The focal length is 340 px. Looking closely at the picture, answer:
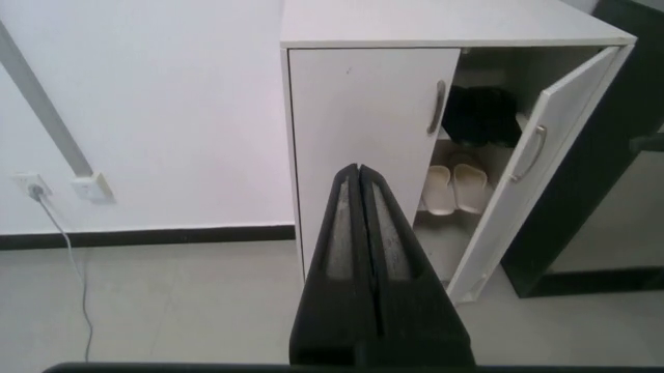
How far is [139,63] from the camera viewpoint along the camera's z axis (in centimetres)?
74.2

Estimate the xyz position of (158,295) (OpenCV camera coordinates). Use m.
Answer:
(-0.524, 0.321, 1.033)

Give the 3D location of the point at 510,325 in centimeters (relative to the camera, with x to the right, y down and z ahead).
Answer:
(53.2, 40.2, 100.2)

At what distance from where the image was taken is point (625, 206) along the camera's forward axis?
2.549 ft

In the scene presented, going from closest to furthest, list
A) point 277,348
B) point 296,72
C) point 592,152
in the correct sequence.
1. point 296,72
2. point 592,152
3. point 277,348

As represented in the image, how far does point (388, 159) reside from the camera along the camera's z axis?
610 mm

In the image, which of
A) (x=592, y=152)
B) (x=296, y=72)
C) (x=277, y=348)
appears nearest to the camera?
(x=296, y=72)

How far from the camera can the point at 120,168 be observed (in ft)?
3.063

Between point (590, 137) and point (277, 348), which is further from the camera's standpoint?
point (277, 348)

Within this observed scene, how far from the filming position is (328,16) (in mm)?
516

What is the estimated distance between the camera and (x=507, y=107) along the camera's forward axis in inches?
28.42

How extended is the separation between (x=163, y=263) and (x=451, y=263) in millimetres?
900

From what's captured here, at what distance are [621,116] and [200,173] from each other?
0.995 meters

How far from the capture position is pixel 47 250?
44.94 inches

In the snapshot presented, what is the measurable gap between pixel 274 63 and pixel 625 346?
1237 millimetres

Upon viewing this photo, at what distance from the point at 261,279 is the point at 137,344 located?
1.231 ft

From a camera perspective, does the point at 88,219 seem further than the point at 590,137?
Yes

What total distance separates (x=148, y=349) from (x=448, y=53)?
101.5cm

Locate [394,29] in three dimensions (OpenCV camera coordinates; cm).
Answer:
(9.1, -22.8, 48.4)

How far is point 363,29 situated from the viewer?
1.570 feet

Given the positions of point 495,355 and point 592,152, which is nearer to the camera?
point 592,152

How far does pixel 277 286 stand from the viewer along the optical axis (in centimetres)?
106.5

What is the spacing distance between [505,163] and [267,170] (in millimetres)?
621
